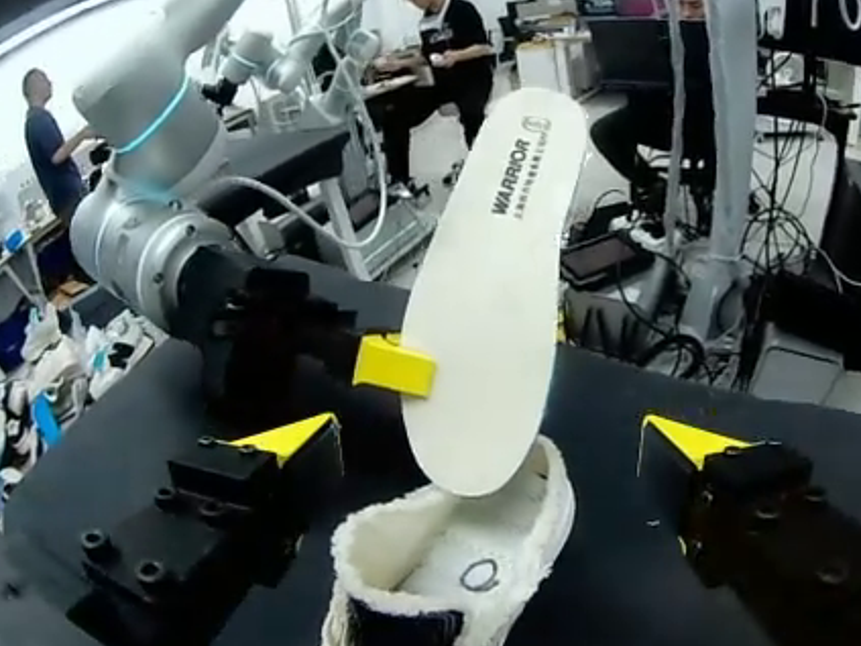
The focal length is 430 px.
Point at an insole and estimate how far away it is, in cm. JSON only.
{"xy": [481, 306], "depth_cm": 21.5}
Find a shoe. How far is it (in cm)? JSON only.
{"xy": [436, 567], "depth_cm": 22.3}
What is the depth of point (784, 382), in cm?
86.9
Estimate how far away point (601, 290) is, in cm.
113.0
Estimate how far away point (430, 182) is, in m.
2.765
